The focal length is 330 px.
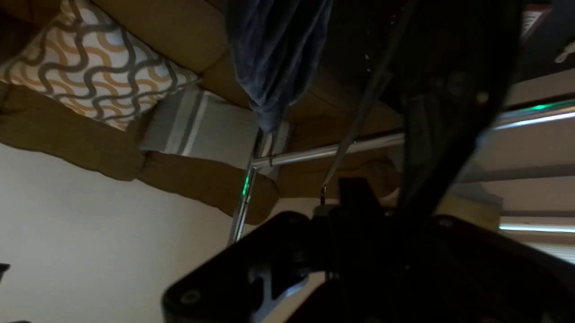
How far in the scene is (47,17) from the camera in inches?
38.35

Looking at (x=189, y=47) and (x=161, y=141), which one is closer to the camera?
(x=189, y=47)

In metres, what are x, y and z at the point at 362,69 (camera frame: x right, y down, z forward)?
(0.227, -0.291, 1.021)

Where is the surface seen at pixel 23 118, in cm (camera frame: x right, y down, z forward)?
(-84.5, -14.1, 104.8)

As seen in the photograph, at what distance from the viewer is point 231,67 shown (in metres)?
1.100

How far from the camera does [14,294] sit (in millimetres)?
1156

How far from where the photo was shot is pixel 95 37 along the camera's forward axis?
2.852 feet

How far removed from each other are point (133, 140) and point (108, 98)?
0.249 m

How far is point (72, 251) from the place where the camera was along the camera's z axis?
1242mm

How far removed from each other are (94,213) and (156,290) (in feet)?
1.462

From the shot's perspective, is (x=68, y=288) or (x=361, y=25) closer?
(x=361, y=25)

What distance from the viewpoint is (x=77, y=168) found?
1206 millimetres

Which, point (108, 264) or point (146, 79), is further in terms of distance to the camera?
point (108, 264)

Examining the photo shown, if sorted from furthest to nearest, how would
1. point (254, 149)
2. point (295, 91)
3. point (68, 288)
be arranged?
point (68, 288) > point (254, 149) > point (295, 91)

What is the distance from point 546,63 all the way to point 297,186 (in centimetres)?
95.2

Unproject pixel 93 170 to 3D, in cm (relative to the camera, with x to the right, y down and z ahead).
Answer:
(-72.5, 2.7, 121.9)

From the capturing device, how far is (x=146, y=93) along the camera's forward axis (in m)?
1.048

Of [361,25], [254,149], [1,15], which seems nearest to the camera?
[254,149]

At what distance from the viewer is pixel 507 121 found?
33.8cm

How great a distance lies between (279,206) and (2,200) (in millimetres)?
1056

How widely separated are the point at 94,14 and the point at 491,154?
1.341 meters

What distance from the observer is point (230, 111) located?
134.8 centimetres
